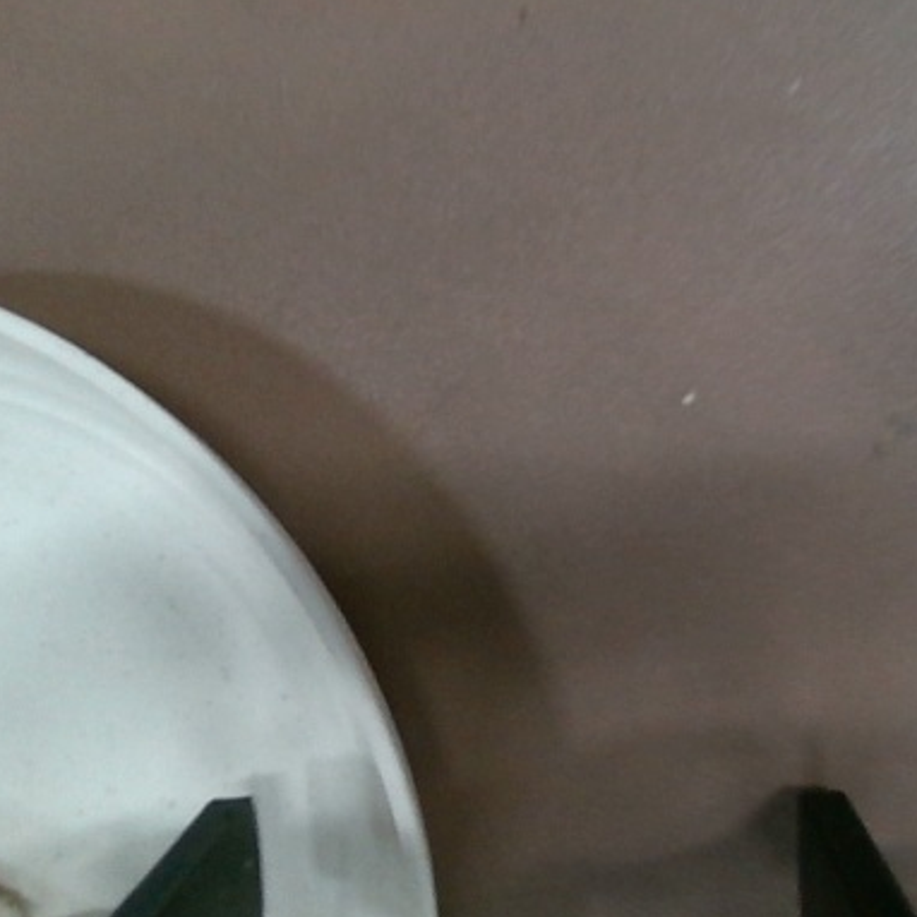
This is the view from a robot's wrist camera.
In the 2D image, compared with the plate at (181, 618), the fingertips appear lower.
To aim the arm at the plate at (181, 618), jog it 5.8 cm left and 3.7 cm up.
